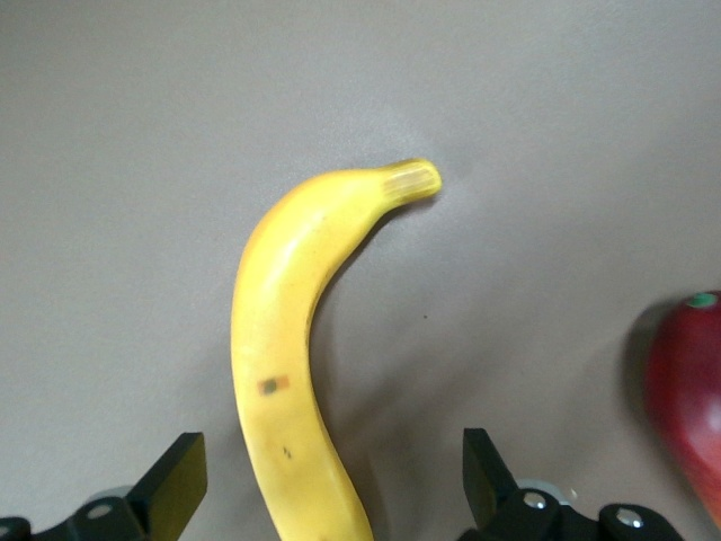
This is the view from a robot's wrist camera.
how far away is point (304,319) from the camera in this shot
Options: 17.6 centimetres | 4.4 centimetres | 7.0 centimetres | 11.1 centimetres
17.6 centimetres
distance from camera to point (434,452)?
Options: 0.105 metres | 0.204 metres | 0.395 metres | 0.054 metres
0.204 metres
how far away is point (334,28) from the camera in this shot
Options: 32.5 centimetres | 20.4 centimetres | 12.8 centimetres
20.4 centimetres
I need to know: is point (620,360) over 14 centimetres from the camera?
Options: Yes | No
Yes
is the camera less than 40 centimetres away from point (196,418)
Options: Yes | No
Yes
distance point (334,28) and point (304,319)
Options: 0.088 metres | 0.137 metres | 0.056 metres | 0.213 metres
0.137 metres
